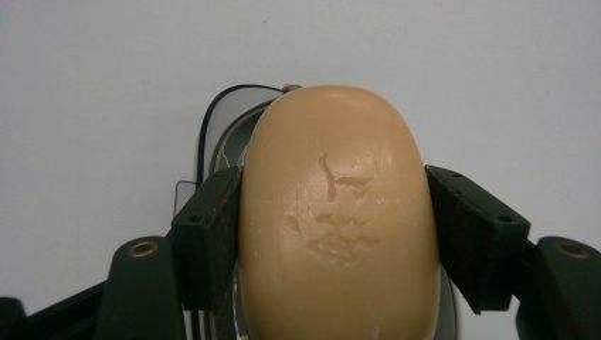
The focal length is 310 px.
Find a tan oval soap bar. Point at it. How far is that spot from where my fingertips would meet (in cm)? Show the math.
Where the fingertips would meet: pixel (328, 187), depth ≈ 11.2 cm
Tan oval soap bar: pixel (339, 254), depth ≈ 7.4 cm
Ahead = object depth - fingertip depth = 7.4 - 11.2 = -3.8 cm
Right of the fingertips ≈ -0.1 cm
Down from the fingertips ≈ 1.4 cm
Distance = √(ahead² + right² + down²) = √((-3.8)² + (-0.1)² + 1.4²) = 4.1 cm
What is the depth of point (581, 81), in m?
0.225
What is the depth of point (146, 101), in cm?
18.7
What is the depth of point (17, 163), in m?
0.162
